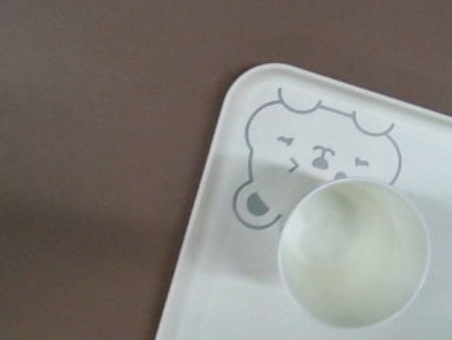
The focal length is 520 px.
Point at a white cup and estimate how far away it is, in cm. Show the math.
Location: (352, 254)
Opposite edges: (278, 252), (428, 252)
Size in pixels = 428 - 278 = 150 px
Physical size ~ 10.0 cm
Depth = focal length * physical size / size in pixels = 520 * 10.0 / 150 = 34.7 cm
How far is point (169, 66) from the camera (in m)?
0.32
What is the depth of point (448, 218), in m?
0.34
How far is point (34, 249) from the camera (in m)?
0.33
